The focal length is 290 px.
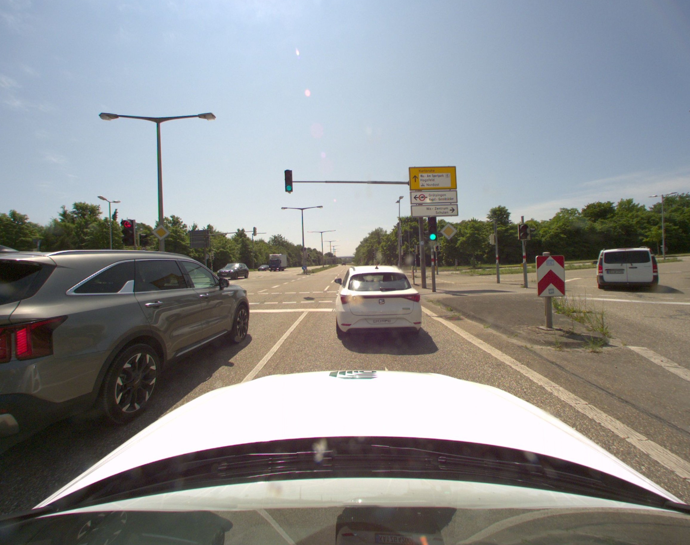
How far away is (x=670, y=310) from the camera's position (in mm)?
7628

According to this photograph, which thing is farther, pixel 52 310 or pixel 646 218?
pixel 646 218

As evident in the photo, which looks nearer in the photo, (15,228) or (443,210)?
(443,210)

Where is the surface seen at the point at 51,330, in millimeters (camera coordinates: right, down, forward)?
(-2243, 433, 2263)

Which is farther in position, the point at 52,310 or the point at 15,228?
the point at 15,228

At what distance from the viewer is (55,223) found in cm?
4746

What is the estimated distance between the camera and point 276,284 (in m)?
21.6

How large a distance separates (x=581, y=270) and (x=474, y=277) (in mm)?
10876

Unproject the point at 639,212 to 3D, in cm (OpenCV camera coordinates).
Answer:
(5912, -1193, 5668)

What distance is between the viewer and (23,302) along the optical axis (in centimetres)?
221

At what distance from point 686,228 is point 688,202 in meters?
20.0

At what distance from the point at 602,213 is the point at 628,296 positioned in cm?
6684

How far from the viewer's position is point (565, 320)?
243 inches

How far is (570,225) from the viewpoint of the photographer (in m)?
54.3

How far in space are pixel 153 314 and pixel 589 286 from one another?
1755 cm

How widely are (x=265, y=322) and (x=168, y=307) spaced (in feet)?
13.8

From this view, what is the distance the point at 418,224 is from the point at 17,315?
60.0 metres

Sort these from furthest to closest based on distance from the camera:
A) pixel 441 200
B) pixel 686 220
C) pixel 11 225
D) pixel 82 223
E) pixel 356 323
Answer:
pixel 686 220
pixel 82 223
pixel 11 225
pixel 441 200
pixel 356 323

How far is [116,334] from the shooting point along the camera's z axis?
2.73 metres

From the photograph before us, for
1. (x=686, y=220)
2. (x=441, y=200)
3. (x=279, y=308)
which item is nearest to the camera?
(x=279, y=308)

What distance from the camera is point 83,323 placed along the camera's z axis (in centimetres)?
252

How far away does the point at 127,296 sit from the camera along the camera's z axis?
2.97 m

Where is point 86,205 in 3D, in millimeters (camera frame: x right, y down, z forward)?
(-46188, -11804, 51999)
